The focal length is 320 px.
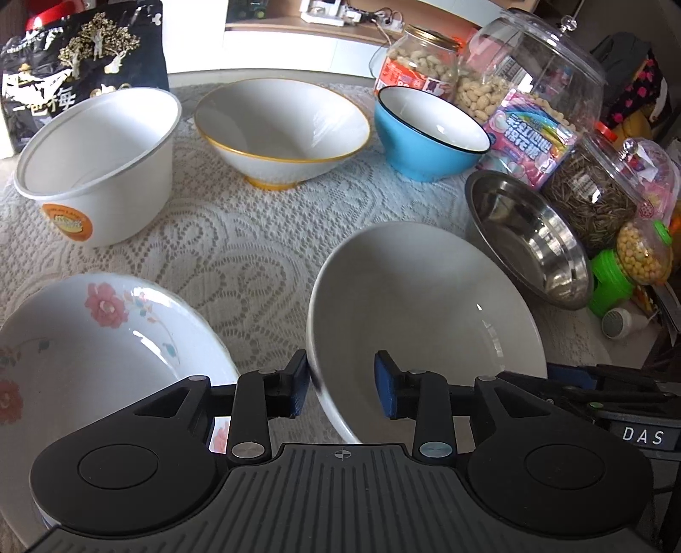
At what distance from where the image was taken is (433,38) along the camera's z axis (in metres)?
0.345

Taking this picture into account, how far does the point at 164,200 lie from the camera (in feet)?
0.736

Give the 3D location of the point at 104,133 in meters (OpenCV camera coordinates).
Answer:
(-0.219, -0.137, 0.211)

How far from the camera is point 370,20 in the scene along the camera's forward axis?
1441 mm

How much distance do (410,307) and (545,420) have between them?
0.436ft

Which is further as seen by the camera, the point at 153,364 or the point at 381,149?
the point at 381,149

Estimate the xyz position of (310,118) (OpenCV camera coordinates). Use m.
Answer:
(-0.031, -0.164, 0.293)

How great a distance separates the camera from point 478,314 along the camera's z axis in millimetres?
196

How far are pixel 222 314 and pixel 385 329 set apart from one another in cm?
10.8

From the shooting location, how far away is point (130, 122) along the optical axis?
218mm

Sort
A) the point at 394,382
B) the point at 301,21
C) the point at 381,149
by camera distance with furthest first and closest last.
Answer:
1. the point at 301,21
2. the point at 381,149
3. the point at 394,382

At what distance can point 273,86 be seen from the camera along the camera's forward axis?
27.8cm

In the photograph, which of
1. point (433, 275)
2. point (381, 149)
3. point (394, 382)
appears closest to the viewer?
point (394, 382)

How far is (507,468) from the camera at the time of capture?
49mm

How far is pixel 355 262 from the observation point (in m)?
0.167

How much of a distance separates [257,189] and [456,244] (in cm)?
18.1

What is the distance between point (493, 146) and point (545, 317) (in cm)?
24.8

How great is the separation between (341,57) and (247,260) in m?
1.654

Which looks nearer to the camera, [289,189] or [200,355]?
[200,355]

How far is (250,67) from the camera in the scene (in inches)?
51.24

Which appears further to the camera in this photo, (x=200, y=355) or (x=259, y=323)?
(x=259, y=323)

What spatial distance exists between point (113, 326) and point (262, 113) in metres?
0.239

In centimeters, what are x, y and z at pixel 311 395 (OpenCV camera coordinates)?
(-1.9, 7.1, 18.9)
